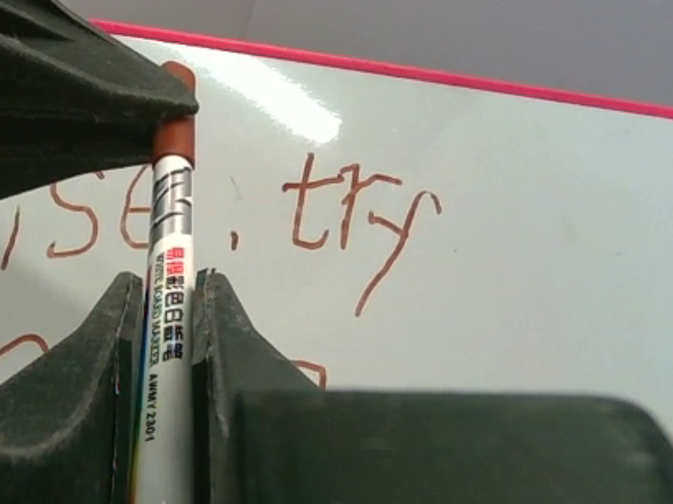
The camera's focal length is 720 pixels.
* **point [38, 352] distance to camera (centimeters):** 28.3
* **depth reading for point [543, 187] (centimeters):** 35.5
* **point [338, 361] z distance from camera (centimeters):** 31.8
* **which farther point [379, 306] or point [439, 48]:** point [439, 48]
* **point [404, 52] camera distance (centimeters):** 64.5
